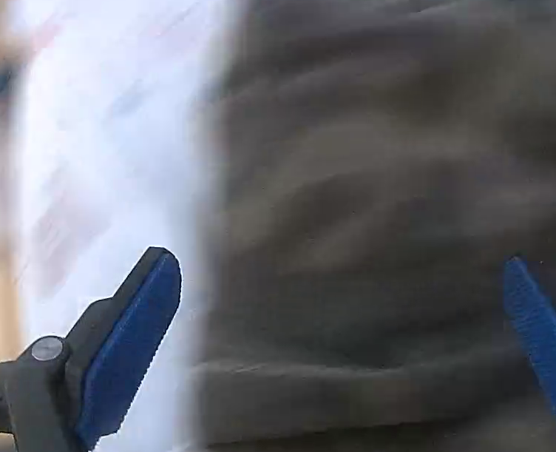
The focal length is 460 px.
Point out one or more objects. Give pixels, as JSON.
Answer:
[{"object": "pants", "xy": [486, 213]}]

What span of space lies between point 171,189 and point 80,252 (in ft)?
0.200

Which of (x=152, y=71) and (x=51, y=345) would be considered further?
(x=152, y=71)

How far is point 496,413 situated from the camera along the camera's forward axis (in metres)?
0.165

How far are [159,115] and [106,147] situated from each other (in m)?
0.036

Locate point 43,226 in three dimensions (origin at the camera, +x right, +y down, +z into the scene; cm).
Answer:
(-13.2, 0.6, 23.4)

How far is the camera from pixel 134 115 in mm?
248

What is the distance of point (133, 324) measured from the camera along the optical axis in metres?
0.092

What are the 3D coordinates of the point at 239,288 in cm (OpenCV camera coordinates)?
(-1.7, 2.8, 19.9)

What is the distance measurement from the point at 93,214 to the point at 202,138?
7.3cm

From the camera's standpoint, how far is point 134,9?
0.280m

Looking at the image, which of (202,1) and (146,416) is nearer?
(146,416)

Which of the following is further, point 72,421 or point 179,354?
point 179,354

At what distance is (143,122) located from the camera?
0.247m

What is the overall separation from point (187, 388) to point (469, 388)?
12.1cm

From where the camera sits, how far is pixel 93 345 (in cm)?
8.0

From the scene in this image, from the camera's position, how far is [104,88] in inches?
9.94

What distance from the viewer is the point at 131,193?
230 mm
